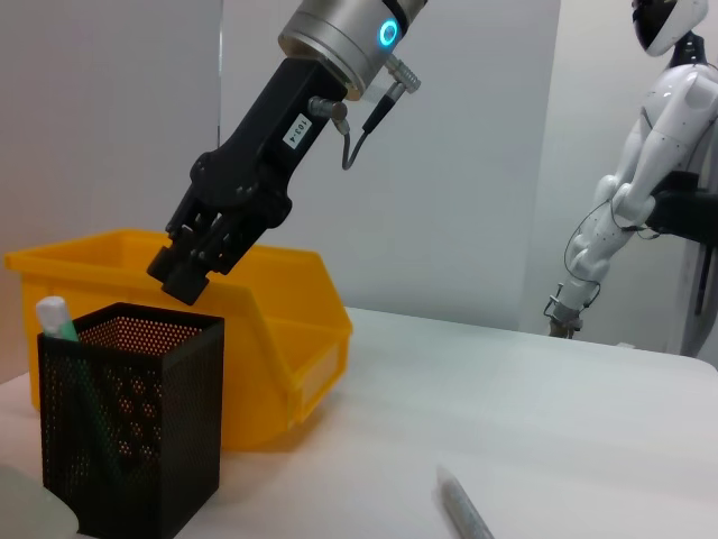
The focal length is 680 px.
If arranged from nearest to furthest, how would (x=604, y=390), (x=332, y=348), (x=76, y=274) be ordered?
(x=76, y=274), (x=332, y=348), (x=604, y=390)

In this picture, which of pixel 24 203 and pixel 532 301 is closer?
pixel 24 203

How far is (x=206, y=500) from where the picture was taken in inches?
16.31

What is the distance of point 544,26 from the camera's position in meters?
0.79

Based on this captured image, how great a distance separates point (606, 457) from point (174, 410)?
1.059 ft

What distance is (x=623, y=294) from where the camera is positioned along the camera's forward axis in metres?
2.52

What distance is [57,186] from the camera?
60.0 cm

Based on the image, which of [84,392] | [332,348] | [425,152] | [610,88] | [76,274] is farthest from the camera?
[610,88]

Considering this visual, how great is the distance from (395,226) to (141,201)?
312 millimetres

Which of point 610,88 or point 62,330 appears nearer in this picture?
point 62,330

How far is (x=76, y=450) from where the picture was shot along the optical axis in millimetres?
361

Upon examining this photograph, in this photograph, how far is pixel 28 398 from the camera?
0.54 m

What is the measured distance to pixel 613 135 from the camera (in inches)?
97.15

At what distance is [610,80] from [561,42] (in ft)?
0.72

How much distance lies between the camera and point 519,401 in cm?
60.0

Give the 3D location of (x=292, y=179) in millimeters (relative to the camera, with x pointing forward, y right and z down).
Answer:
(877, -76, -120)

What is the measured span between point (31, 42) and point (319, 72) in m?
0.29

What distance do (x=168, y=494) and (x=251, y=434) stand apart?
104 millimetres

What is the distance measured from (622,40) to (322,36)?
2320 mm

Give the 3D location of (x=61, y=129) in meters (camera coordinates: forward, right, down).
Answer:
(0.595, -0.250, -0.123)

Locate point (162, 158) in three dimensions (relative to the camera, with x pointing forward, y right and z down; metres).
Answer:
(0.759, -0.209, -0.126)

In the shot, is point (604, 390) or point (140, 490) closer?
point (140, 490)

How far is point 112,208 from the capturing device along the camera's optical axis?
680 mm
